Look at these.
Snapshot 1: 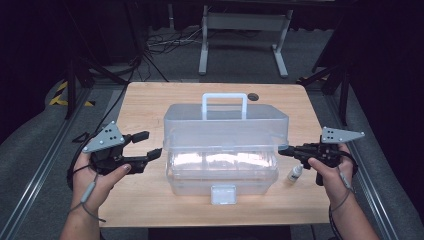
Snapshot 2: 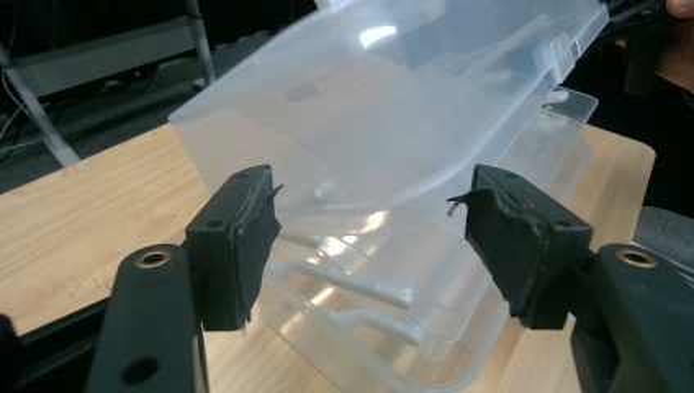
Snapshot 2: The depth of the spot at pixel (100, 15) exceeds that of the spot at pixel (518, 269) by 145 cm.
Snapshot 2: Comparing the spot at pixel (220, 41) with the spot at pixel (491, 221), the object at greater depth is the spot at pixel (220, 41).
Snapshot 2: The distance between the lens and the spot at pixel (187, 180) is 45 cm.
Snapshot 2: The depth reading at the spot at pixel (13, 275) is 34 cm.
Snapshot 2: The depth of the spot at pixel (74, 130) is 165 cm.
